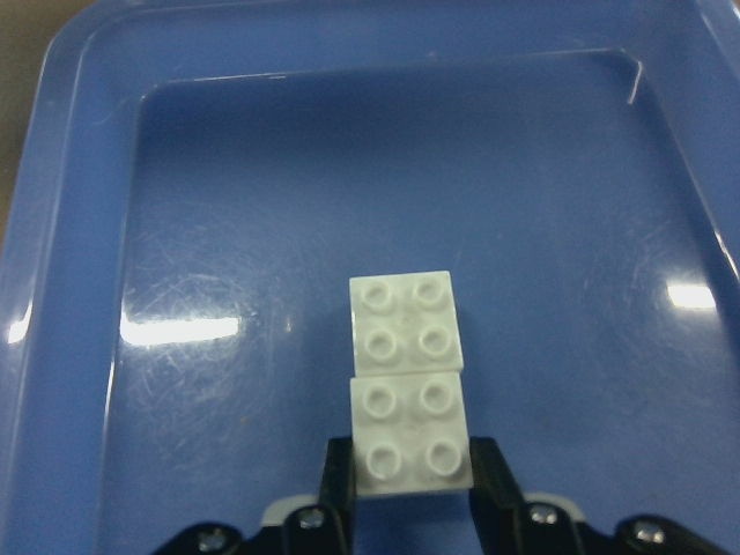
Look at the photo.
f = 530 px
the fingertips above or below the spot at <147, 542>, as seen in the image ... Above.
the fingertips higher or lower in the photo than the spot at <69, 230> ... Lower.
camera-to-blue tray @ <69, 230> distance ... 17.6 cm.
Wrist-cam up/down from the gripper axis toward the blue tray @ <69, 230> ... Up.
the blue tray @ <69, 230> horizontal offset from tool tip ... 11.2 cm to the left.
